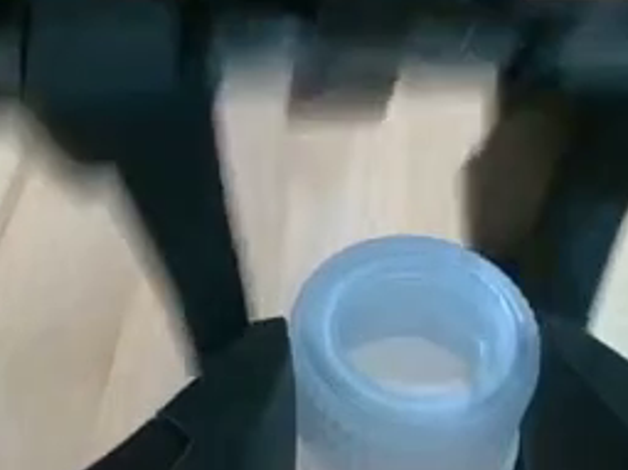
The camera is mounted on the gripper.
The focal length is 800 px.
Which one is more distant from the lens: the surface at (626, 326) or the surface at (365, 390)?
The surface at (626, 326)
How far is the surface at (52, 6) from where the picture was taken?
11.4 centimetres
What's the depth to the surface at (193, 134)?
11.5 centimetres
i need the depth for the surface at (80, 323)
25.1 centimetres
